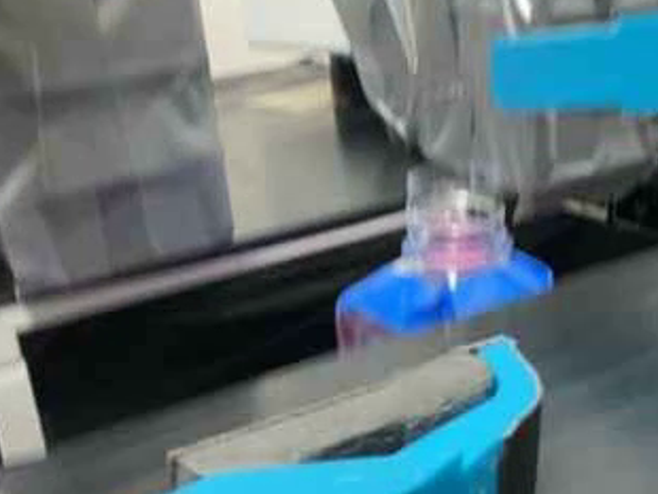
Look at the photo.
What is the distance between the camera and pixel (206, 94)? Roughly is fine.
14 inches
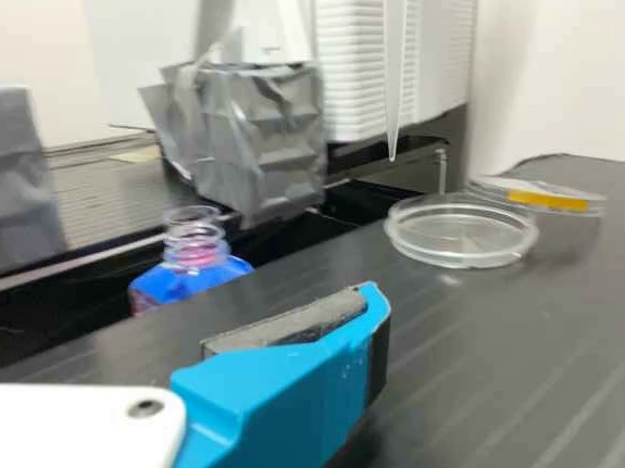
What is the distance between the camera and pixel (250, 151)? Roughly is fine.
15 inches
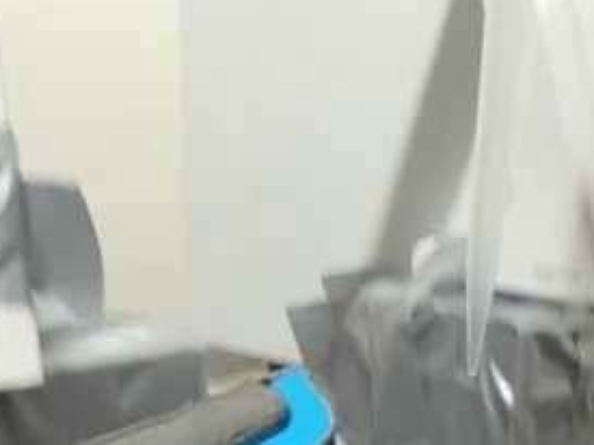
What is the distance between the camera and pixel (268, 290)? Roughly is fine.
26 inches
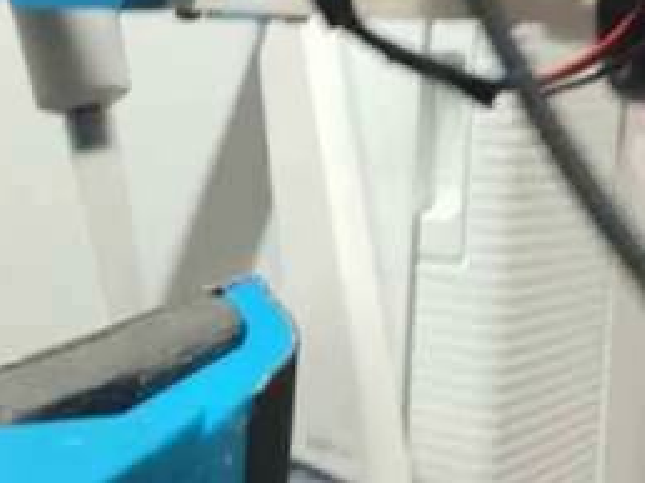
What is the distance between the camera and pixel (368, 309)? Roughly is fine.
18 inches
